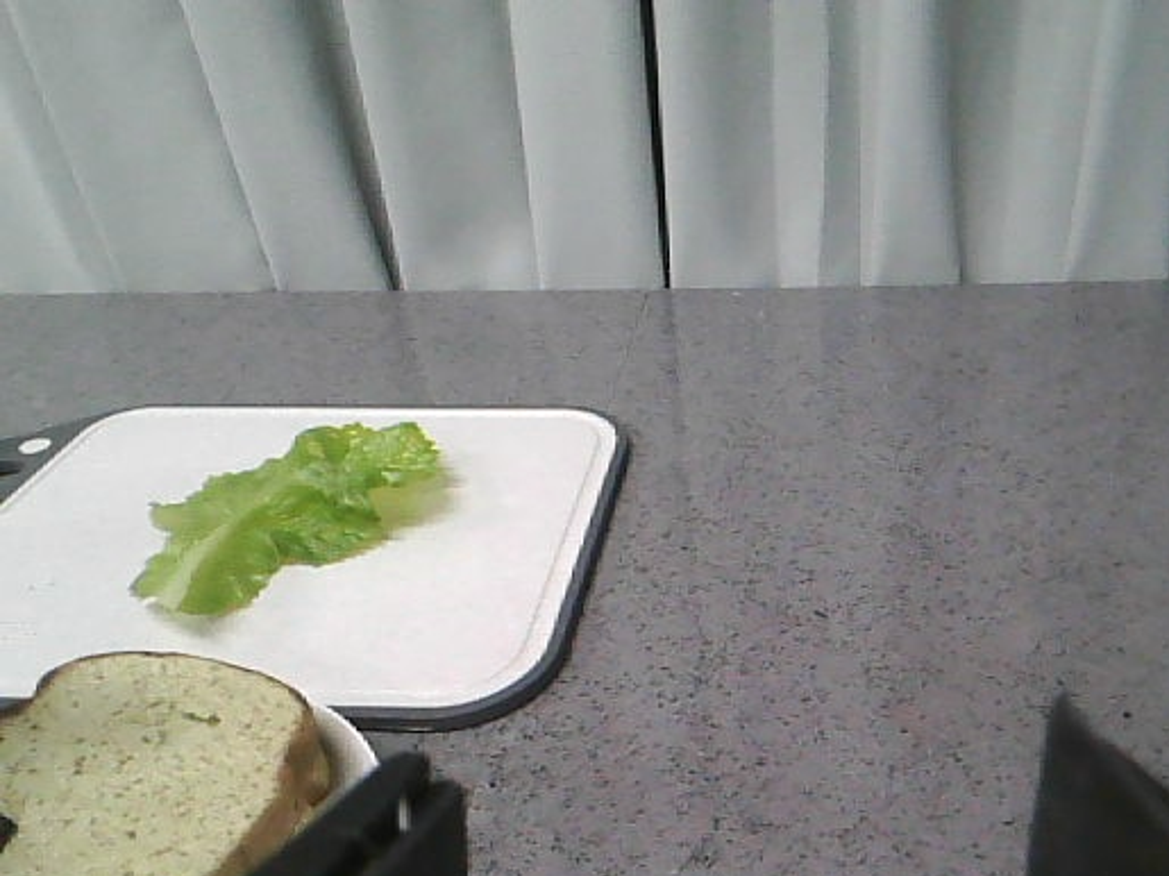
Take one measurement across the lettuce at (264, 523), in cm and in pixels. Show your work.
Real size ≈ 14.6 cm
Endpoints: (133, 587), (431, 443)
Apparent size = √((431 − 133)² + (587 − 443)²) = 331 px
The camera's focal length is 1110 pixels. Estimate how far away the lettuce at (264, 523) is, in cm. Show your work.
Distance = focal length × real size ÷ apparent size = 1110 × 14.6 ÷ 331 = 49.0 cm
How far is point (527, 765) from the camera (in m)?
0.409
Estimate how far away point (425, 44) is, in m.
0.701
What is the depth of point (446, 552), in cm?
51.4
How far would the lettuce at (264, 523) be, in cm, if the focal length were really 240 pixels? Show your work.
Distance = focal length × real size ÷ apparent size = 240 × 14.6 ÷ 331 = 10.6 cm
